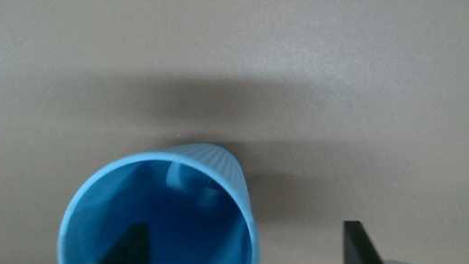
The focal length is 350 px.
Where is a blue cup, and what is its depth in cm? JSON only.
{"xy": [187, 189], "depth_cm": 24.9}
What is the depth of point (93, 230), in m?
0.167
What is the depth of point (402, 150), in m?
0.251
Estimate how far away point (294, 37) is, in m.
0.246
